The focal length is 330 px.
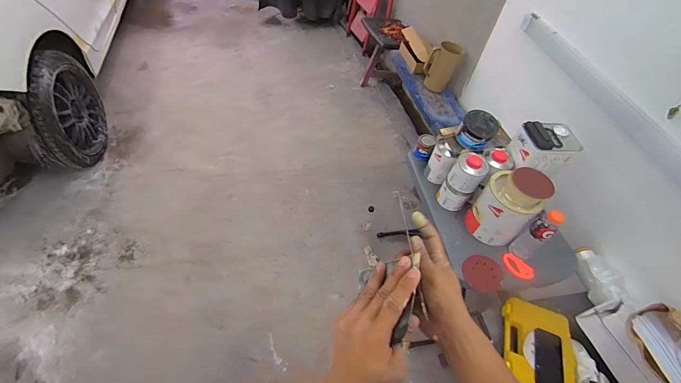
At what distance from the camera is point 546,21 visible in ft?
4.763

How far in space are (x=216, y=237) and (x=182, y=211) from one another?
0.276 m

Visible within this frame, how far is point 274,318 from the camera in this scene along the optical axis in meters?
1.573

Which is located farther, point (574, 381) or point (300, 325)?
point (300, 325)

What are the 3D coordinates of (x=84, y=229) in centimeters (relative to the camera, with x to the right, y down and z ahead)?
(-135.1, 19.8, 175.2)

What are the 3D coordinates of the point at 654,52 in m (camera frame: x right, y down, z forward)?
(0.981, -0.436, 1.039)

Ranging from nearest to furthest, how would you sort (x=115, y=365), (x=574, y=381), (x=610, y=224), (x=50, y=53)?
(x=574, y=381) → (x=610, y=224) → (x=115, y=365) → (x=50, y=53)

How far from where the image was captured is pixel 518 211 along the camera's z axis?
98.0 centimetres

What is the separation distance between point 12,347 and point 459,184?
192.1 cm

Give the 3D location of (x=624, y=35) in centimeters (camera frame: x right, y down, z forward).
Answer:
(96.6, -53.1, 112.9)

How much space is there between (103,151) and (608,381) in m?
2.670

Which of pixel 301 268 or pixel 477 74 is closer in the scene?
pixel 301 268

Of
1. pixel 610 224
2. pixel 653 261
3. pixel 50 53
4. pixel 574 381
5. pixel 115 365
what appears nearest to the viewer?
pixel 574 381

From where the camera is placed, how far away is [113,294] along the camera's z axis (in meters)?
1.579

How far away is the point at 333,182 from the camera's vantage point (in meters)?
2.052

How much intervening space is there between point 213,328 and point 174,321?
0.596 ft

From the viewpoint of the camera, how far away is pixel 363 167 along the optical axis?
2297 mm

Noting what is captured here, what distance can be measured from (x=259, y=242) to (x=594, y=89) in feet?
5.296

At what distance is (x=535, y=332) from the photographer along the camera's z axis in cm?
101.9

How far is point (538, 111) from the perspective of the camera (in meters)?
1.516

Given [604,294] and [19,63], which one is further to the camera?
[19,63]

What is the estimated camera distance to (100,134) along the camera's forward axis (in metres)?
2.086

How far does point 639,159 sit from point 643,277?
0.405 meters
